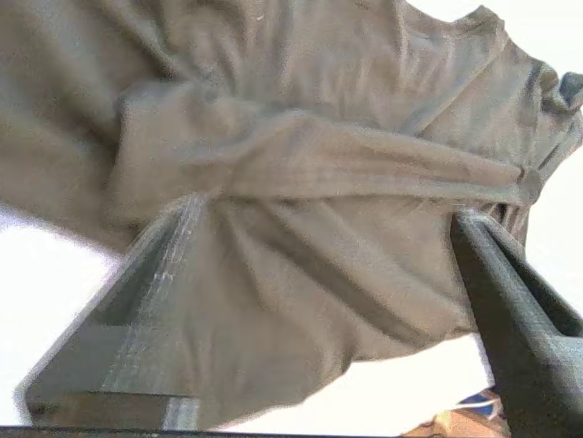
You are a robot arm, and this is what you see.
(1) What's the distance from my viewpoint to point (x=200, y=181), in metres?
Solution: About 0.208 metres.
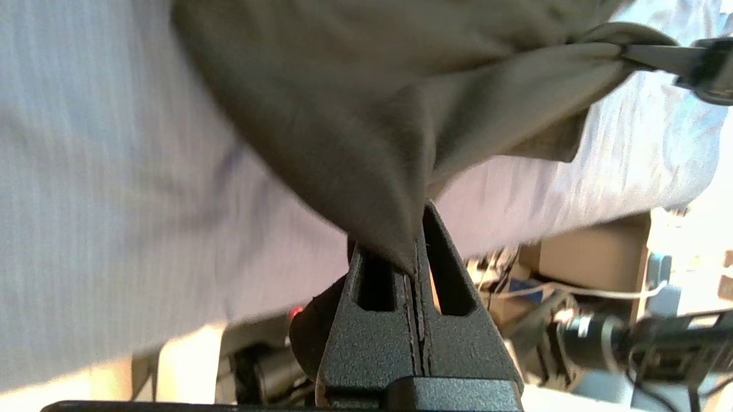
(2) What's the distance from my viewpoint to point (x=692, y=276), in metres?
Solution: About 1.170 metres.
